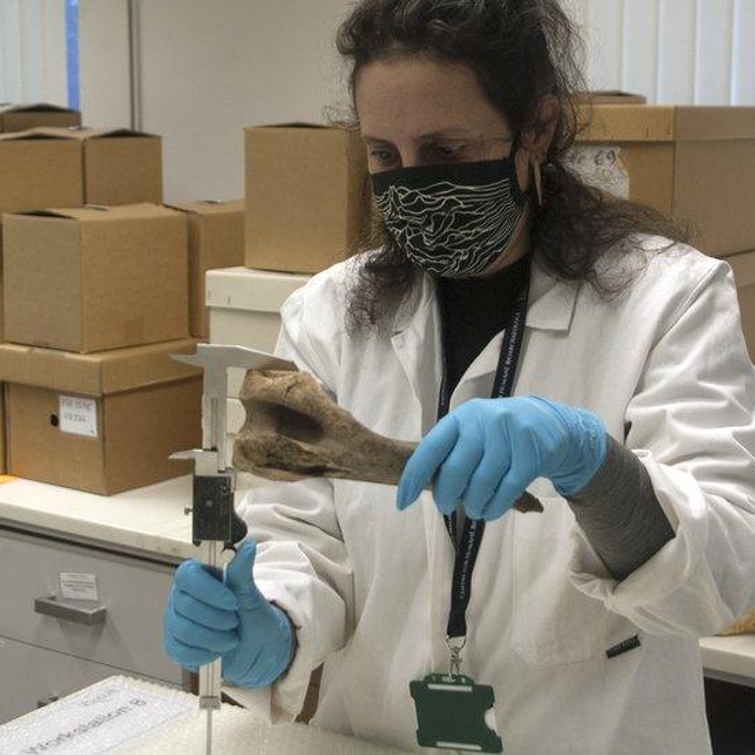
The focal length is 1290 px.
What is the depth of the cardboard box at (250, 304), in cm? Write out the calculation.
Endpoints: (205, 278), (310, 278)
Actual size ≈ 18.1 cm
Size in the image = 310 - 205 = 105 px
Depth = focal length × actual size / size in the image = 1290 × 18.1 / 105 = 222.4 cm
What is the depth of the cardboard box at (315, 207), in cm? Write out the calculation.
Endpoints: (306, 123), (306, 274)
Actual size ≈ 25.7 cm
Size in the image = 274 - 123 = 151 px
Depth = focal length × actual size / size in the image = 1290 × 25.7 / 151 = 219.6 cm
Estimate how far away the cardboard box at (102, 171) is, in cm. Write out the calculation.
Endpoints: (54, 136), (158, 136)
Actual size ≈ 21.6 cm
Size in the image = 158 - 54 = 104 px
Depth = focal length × actual size / size in the image = 1290 × 21.6 / 104 = 267.9 cm
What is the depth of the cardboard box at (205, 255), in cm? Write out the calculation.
Endpoints: (184, 202), (204, 339)
Actual size ≈ 27.1 cm
Size in the image = √((204 - 184)² + (339 - 202)²) = 138 px
Depth = focal length × actual size / size in the image = 1290 × 27.1 / 138 = 253.3 cm
